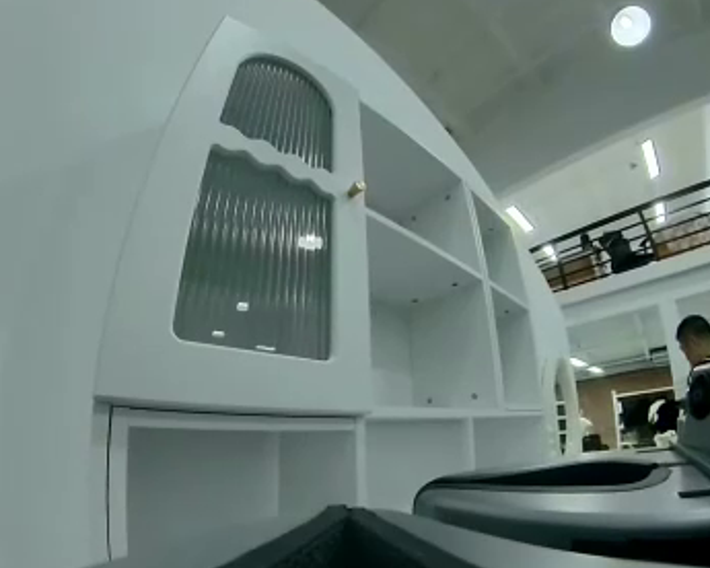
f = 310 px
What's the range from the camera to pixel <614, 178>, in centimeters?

Approx. 393.6 cm

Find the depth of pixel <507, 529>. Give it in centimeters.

Approx. 6.0 cm

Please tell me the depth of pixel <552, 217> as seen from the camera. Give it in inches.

Approx. 181.2 in

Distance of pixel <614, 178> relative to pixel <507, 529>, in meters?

Approx. 5.702 m

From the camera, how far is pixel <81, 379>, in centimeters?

Approx. 29.6 cm

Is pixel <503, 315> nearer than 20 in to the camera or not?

No

